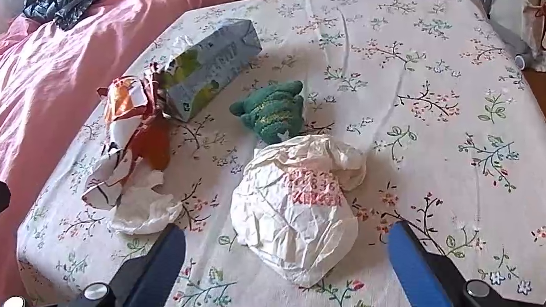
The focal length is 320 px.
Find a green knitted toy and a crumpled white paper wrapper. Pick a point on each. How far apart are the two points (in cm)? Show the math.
Green knitted toy: at (271, 111), depth ≈ 24.0 cm
Crumpled white paper wrapper: at (297, 208), depth ≈ 17.1 cm
Offset in the image plane ≈ 6.3 cm
Depth offset = 24.0 − 17.1 = 6.9 cm
Straight-line distance = √(offset in the image plane² + depth offset²) = √(6.3² + 6.9²) = 9.3 cm
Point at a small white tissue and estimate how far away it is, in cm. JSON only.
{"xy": [143, 208], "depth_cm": 22.4}
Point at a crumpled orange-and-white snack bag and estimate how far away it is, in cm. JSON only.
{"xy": [133, 121], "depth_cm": 23.8}
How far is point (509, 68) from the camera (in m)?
0.238
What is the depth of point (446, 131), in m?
0.213
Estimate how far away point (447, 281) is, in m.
0.074
